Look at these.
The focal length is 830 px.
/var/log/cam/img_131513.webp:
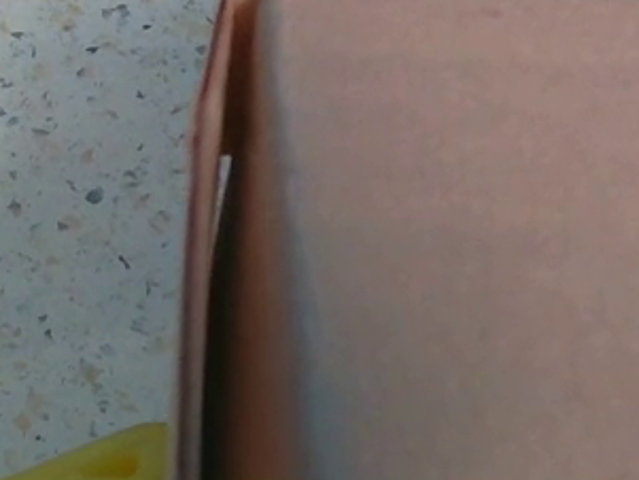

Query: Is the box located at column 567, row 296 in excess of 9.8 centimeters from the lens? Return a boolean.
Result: false
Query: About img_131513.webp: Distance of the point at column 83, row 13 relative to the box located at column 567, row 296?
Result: 14.7 centimeters
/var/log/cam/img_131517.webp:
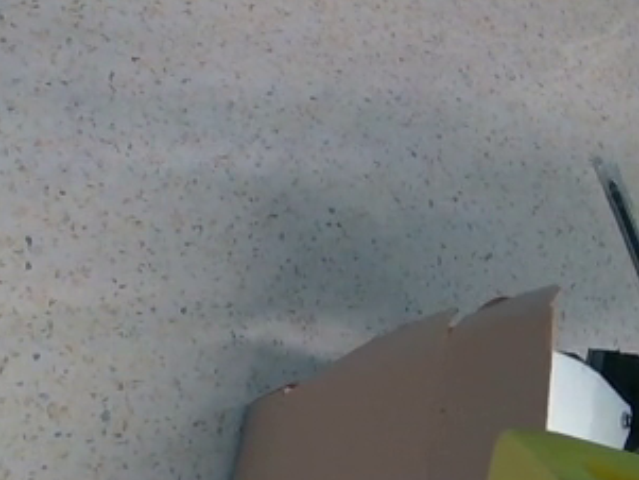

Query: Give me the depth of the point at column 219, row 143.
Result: 43.5 centimeters
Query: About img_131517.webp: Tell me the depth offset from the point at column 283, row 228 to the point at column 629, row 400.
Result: -10.1 centimeters
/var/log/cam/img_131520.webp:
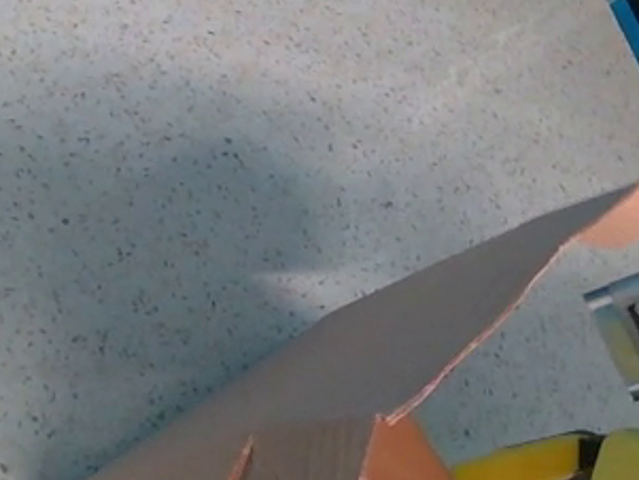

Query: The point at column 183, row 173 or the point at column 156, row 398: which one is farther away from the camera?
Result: the point at column 183, row 173
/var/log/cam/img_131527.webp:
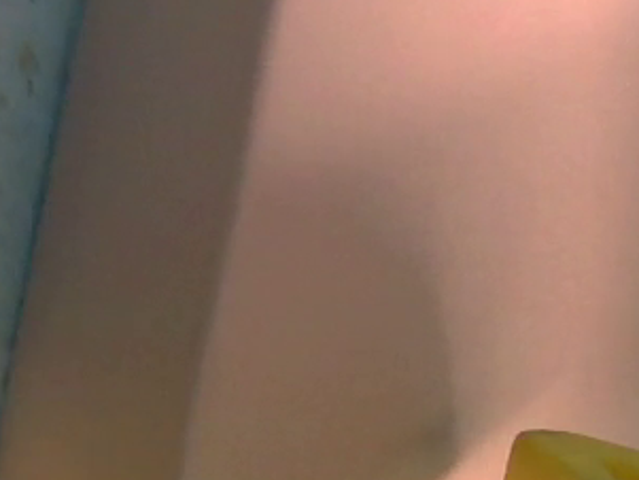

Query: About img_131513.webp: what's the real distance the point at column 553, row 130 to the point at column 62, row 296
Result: 11.6 centimeters
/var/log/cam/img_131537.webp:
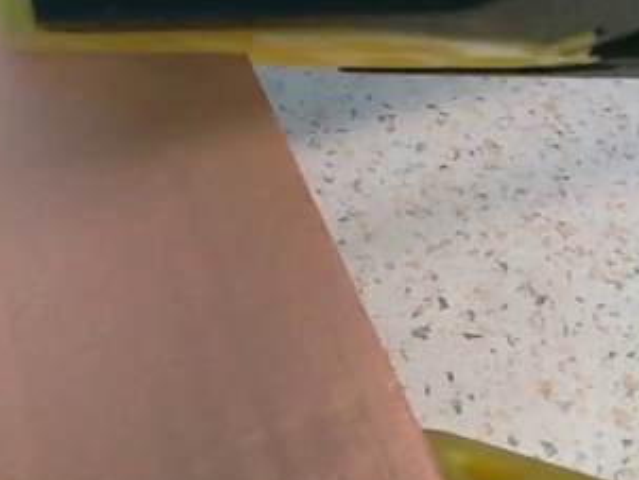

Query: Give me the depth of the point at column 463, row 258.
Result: 21.6 centimeters
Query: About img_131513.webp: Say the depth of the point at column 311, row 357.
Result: 4.5 centimeters
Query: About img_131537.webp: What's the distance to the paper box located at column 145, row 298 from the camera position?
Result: 7.7 centimeters
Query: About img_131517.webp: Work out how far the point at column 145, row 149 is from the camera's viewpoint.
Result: 40.8 centimeters
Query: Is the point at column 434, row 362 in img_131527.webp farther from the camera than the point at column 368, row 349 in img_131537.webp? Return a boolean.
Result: true
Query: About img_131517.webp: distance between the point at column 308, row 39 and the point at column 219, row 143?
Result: 10.4 centimeters
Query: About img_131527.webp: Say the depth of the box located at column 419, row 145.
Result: 8.7 centimeters
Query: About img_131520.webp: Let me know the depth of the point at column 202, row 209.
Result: 39.4 centimeters
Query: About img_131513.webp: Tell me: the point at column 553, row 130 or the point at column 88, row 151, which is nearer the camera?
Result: the point at column 553, row 130
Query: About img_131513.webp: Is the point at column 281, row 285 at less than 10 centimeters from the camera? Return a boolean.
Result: true
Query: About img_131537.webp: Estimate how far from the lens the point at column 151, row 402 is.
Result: 7.4 centimeters
